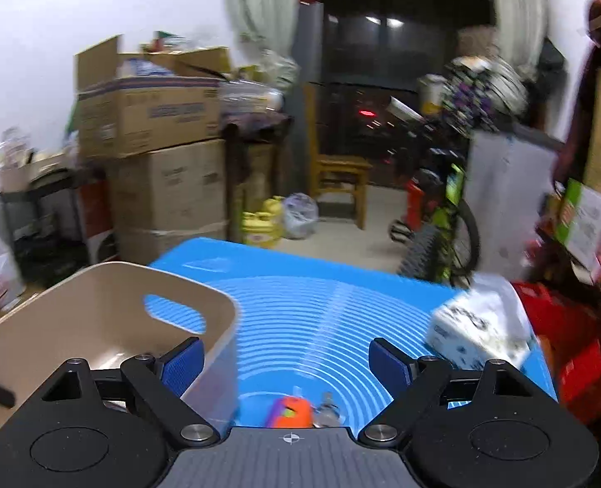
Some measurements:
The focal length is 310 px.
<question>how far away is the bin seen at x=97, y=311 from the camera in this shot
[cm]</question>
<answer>29.4 cm</answer>
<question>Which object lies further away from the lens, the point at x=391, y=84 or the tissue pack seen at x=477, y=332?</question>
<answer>the point at x=391, y=84</answer>
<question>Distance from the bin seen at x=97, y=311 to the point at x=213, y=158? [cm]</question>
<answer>90.4 cm</answer>
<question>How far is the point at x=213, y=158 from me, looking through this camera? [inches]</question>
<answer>43.4 in</answer>
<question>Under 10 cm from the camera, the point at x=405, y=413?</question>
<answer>yes</answer>
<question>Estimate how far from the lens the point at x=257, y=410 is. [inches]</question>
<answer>10.8 in</answer>
